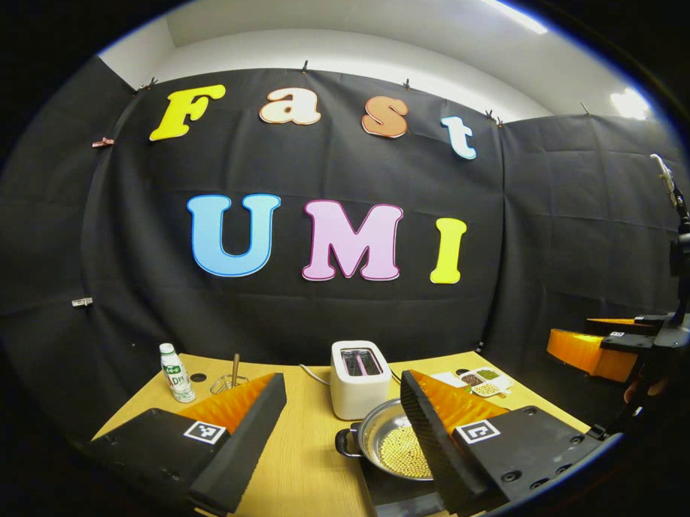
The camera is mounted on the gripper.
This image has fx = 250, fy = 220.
Query: Tell me the distance between the camera and the white toaster. A rough figure will do.
Result: 45 cm
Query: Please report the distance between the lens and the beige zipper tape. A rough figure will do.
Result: beige zipper tape not visible
Query: How far apart, point to point, are the bottle near x=176, y=373 and the spot at pixel x=487, y=252? A rough figure will do.
Result: 129 cm
Query: Tell me the distance from the viewpoint to the spot at pixel x=455, y=327. A rough figure will do.
Result: 101 cm
